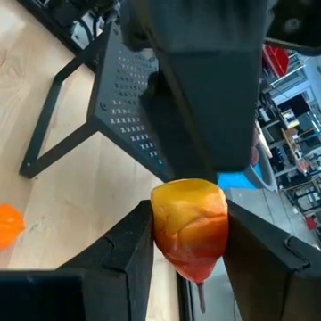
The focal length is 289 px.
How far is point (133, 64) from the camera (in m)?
0.405
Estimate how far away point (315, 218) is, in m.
5.402
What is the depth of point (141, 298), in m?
0.076
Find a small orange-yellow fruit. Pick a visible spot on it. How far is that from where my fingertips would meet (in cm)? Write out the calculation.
Where the fingertips would meet: pixel (184, 211), depth: about 10.9 cm
Small orange-yellow fruit: pixel (192, 222), depth: about 8.8 cm
Ahead = object depth - fingertip depth = 8.8 - 10.9 = -2.1 cm
Right of the fingertips: about 0.0 cm
Down from the fingertips: about 0.0 cm
Total distance = sqrt(ahead^2 + right^2 + down^2) = sqrt((-2.1)^2 + 0.0^2 + 0.0^2) = 2.1 cm
